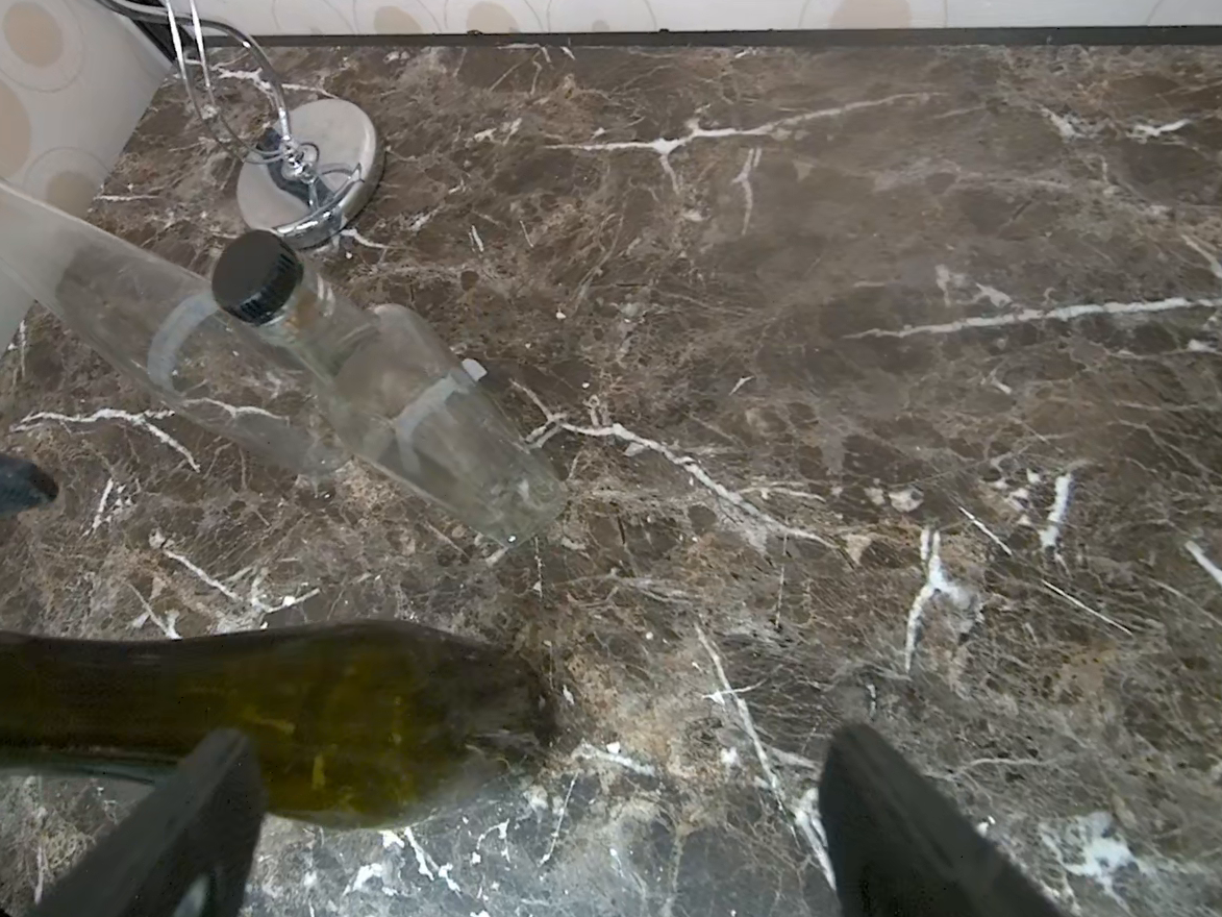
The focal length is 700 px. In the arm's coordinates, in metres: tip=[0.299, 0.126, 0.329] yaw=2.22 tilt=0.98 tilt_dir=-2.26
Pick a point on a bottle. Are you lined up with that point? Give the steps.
Bottle: at (415, 415)
Going straight down, the gripper lands at: (737, 759)
Error right in the image ≈ -0.102 m
Error up in the image ≈ 0.117 m
Image right, in the arm's axes = (cos(yaw), sin(yaw)) = (cos(2.22), sin(2.22)) = (-0.605, 0.797)
Image up, in the arm's axes = (-sin(yaw), cos(yaw)) = (-0.797, -0.605)
Move = error right * image right + error up * image up = -0.102 * (-0.605, 0.797) + 0.117 * (-0.797, -0.605) = (-0.032, -0.152) m
Goal = tip + move = (0.299, 0.126) + (-0.032, -0.152) = (0.267, -0.026) m
Distance to move = sqrt((-0.032)^2 + (-0.152)^2) = 0.155 m
Lined up (within 0.02 m)? 0.155 >= 0.02, so no
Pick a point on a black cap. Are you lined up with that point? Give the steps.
Black cap: at (255, 276)
Going straight down, the gripper lands at: (737, 759)
Error right in the image ≈ -0.115 m
Error up in the image ≈ 0.128 m
Image right, in the arm's axes = (cos(yaw), sin(yaw)) = (cos(2.22), sin(2.22)) = (-0.605, 0.797)
Image up, in the arm's axes = (-sin(yaw), cos(yaw)) = (-0.797, -0.605)
Move = error right * image right + error up * image up = -0.115 * (-0.605, 0.797) + 0.128 * (-0.797, -0.605) = (-0.032, -0.169) m
Goal = tip + move = (0.299, 0.126) + (-0.032, -0.169) = (0.267, -0.043) m
Distance to move = sqrt((-0.032)^2 + (-0.169)^2) = 0.172 m
Lined up (within 0.02 m)? 0.172 >= 0.02, so no
